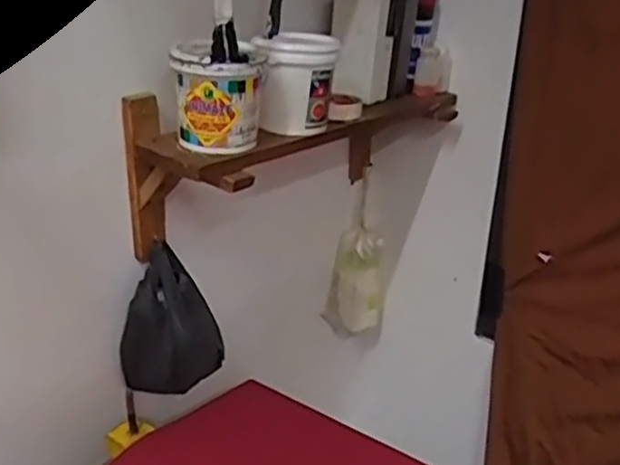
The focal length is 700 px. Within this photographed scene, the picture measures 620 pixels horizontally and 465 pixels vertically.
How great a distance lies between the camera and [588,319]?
1227 millimetres

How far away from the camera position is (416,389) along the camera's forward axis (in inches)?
60.34

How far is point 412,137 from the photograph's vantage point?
1.32m

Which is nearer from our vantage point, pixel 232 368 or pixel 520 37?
pixel 520 37

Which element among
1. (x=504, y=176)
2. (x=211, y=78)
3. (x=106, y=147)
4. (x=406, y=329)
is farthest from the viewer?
(x=406, y=329)

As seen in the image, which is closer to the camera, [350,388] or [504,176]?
[504,176]

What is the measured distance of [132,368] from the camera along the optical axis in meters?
1.11

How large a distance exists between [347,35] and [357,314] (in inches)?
23.82

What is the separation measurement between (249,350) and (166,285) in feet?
2.12

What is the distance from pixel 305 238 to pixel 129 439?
63.0cm

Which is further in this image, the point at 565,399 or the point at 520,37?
the point at 565,399

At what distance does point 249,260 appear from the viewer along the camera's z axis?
160.0 centimetres

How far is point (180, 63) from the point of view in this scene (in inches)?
33.76

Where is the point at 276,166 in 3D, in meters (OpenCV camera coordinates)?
(-0.072, -0.142, 1.488)

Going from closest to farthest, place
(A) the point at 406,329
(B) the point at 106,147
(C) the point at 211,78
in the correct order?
(C) the point at 211,78, (B) the point at 106,147, (A) the point at 406,329

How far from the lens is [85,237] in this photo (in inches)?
40.82

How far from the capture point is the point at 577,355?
1282 millimetres

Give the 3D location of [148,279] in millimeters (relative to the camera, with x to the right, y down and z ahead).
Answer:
(-243, 72, 1048)

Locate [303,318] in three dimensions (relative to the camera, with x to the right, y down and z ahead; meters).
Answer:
(-0.015, 0.199, 1.606)

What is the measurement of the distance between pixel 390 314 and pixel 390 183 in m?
0.30

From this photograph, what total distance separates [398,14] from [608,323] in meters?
0.63

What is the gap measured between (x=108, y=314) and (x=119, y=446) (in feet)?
0.66

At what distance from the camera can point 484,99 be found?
1.22 metres
